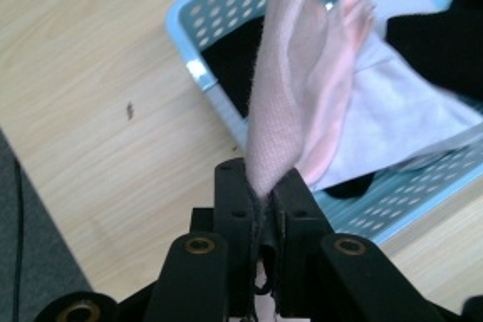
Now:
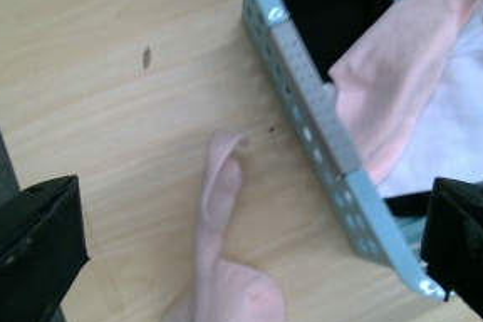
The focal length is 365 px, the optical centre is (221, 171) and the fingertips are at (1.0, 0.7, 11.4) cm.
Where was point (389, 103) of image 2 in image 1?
[312, 118]
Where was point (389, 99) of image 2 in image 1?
[312, 115]
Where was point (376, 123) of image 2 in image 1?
[304, 134]
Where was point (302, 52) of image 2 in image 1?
[224, 99]
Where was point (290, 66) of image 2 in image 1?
[218, 109]
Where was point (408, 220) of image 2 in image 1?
[351, 200]
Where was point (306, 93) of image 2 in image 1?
[232, 128]
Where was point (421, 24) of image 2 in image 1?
[326, 53]
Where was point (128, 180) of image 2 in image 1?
[133, 208]
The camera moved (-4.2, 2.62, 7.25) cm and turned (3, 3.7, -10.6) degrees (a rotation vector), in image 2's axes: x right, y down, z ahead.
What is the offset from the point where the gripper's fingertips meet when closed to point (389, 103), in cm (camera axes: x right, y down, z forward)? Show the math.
Match in image 1: (312, 118)
Lens distortion: small
Corrected for the turn = (312, 118) rotated by (-3, -3.7, 10.6) degrees = (293, 153)
Disparity in x = 293 - 389 = -96 px
Pixels from centre = 293 - 221 = 72 px
Depth = (focal length * move right - pixels from centre * move ahead) / disparity = (365 * (-4.2) - 72 * 7.25) / (-96) = (-1533 - 522) / (-96) = -2055 / (-96) = 21.4 cm
Right of the camera = (x - centre x) * depth / focal length = (389 - 221) * 21.4 / 365 = 9.8 cm
Down from the camera = (y - centre y) * depth / focal length = (103 - 171) * 21.4 / 365 = -4.0 cm
Offset = (right, down, depth) - fingertips = (9.8, -4.0, 21.4) - (1.0, 0.7, 11.4) = (8.8, -4.7, 10.0) cm
If I closed now, would that point be between the fingertips? no
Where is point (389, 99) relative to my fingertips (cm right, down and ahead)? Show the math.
Match in image 1: (312, 115)
Lens distortion: small
Corrected for the turn = (312, 115) rotated by (-3, -3.7, 10.6) degrees = (294, 150)
Disparity in x = 294 - 389 = -95 px
Pixels from centre = 294 - 221 = 73 px
Depth = (focal length * move right - pixels from centre * move ahead) / disparity = (365 * (-4.2) - 73 * 7.25) / (-95) = (-1533 - 529.25) / (-95) = -2062.25 / (-95) = 21.7 cm
Right of the camera = (x - centre x) * depth / focal length = (389 - 221) * 21.7 / 365 = 10.0 cm
Down from the camera = (y - centre y) * depth / focal length = (99 - 171) * 21.7 / 365 = -4.3 cm
Offset = (right, down, depth) - fingertips = (10.0, -4.3, 21.7) - (1.0, 0.7, 11.4) = (9.0, -5.0, 10.3) cm
If I closed now, would that point be between the fingertips? no
